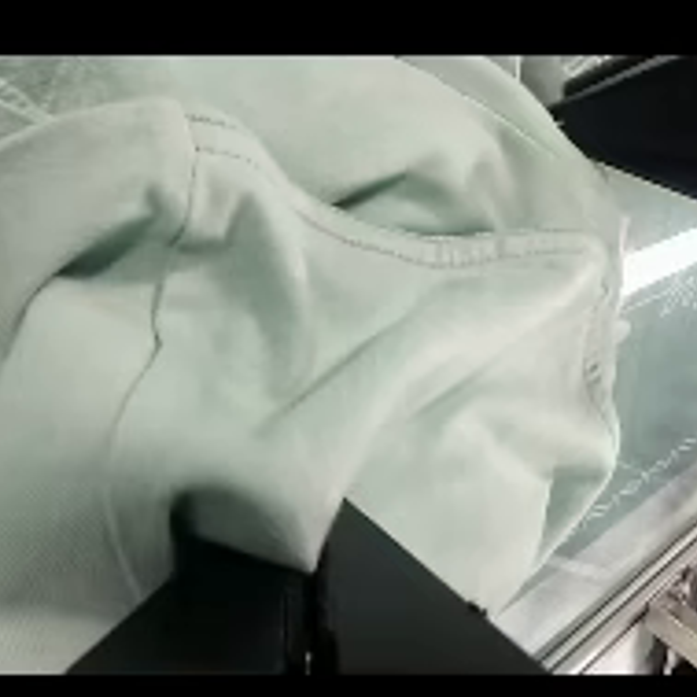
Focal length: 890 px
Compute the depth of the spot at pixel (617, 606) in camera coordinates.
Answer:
Roughly 20.2 inches.
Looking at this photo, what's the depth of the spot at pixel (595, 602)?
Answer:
Roughly 19.5 inches.
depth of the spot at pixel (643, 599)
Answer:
Roughly 20.9 inches.
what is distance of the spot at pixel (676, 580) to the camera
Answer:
Roughly 22.0 inches.
